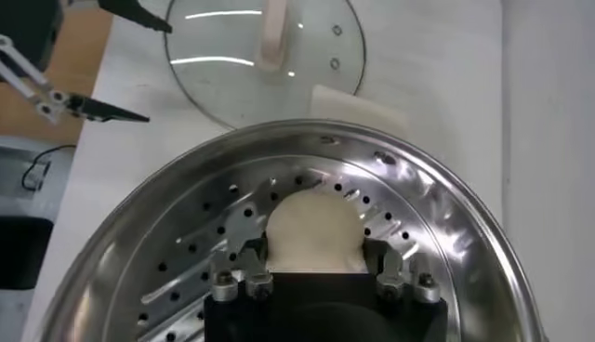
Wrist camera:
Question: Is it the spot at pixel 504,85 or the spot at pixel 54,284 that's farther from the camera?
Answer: The spot at pixel 504,85.

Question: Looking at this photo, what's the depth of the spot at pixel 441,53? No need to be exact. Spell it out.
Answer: Forty-nine centimetres.

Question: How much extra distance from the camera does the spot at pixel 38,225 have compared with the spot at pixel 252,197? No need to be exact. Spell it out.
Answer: Fifty-one centimetres.

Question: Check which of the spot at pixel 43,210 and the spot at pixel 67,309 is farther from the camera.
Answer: The spot at pixel 43,210.

